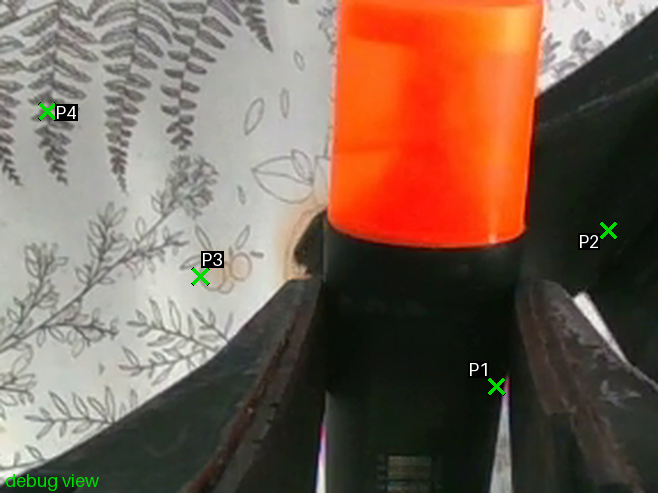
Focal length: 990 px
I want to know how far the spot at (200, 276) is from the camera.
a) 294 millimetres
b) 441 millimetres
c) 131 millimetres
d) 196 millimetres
a) 294 millimetres
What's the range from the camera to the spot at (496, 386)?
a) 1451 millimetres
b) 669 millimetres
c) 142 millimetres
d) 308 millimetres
c) 142 millimetres
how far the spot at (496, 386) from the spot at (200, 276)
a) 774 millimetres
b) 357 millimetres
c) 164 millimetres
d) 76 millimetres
c) 164 millimetres
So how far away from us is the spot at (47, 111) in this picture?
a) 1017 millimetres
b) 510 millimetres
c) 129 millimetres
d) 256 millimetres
d) 256 millimetres
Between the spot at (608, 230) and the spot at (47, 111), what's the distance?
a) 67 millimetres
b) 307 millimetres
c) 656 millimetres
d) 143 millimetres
d) 143 millimetres
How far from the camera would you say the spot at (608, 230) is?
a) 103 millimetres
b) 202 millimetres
b) 202 millimetres
